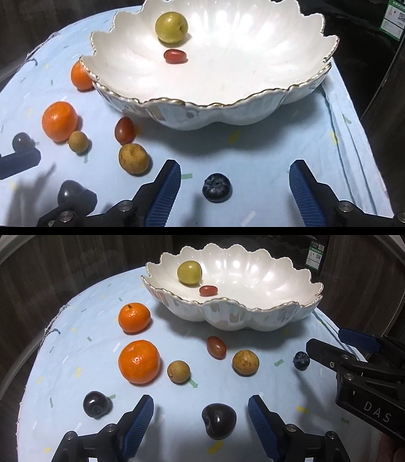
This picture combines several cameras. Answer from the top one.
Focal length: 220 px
How wide is the blueberry near (217, 188) where the fingers would close on it?
Answer:
2.2 cm
Depth estimate for the blueberry near (217, 188), please.
Answer:
14.9 cm
